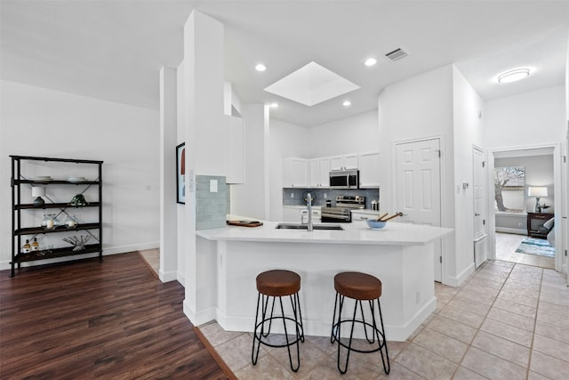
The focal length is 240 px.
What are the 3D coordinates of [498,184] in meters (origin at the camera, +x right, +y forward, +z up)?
(6.71, 7.61, 0.17)

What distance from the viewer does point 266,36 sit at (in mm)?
2670

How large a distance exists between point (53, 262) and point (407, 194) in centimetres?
608

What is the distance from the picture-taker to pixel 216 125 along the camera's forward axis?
2439mm

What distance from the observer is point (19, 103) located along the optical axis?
3.97m

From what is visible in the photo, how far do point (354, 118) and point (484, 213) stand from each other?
3145mm

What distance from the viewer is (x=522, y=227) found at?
22.8 feet

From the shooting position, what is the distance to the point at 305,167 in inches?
239

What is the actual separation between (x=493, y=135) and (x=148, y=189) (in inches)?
270

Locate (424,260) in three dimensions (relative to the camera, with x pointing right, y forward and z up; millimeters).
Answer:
(1378, 2385, -691)

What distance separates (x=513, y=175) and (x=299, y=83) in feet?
24.1

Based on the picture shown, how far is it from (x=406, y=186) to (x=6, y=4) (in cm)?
498

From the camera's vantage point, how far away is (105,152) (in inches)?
186

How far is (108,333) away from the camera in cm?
222

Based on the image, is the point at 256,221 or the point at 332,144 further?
the point at 332,144

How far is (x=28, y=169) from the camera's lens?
407 cm

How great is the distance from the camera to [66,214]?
4387 millimetres

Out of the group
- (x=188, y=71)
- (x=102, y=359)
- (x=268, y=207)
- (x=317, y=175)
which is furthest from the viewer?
(x=317, y=175)

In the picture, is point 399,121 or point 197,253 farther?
point 399,121

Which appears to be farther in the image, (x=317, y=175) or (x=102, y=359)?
(x=317, y=175)

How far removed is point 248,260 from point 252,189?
8.46ft

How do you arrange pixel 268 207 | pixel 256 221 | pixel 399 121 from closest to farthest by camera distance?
1. pixel 256 221
2. pixel 399 121
3. pixel 268 207

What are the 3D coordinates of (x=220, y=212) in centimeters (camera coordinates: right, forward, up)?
(-66, 249, -23)
